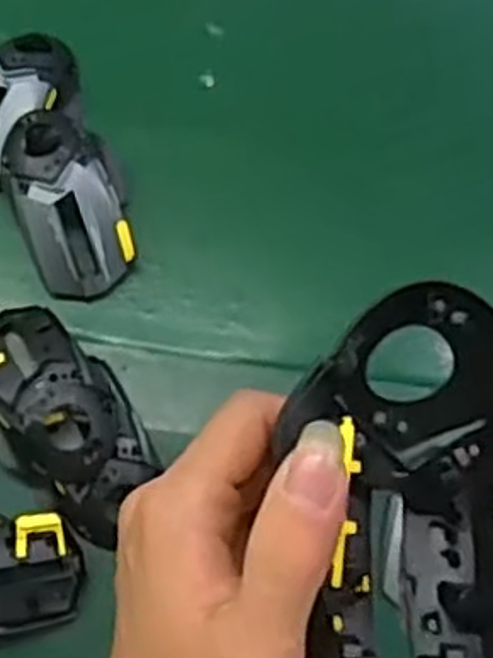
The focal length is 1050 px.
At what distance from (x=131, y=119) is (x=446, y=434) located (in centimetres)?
44.2

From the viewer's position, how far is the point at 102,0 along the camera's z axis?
714 mm

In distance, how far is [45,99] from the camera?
670 millimetres

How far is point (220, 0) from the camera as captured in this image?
0.721 m

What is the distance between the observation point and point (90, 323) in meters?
0.662

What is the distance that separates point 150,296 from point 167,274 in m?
0.020

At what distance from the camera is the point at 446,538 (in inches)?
12.64

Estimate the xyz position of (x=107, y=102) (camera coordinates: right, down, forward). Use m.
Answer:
(-0.094, -0.154, 0.709)

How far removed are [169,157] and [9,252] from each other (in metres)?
0.126

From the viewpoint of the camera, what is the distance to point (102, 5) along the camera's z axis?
0.714 meters

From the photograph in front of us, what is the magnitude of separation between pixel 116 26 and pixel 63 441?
0.296m

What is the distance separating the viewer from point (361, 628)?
0.306 meters

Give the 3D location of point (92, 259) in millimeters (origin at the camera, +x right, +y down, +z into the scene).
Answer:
(-96, -44, 652)

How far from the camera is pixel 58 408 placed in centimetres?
61.4

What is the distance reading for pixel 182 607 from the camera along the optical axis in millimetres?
286

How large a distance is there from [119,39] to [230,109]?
8.9 centimetres

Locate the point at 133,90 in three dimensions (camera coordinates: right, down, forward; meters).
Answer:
(-0.077, -0.162, 0.710)

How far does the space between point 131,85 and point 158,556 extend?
479mm
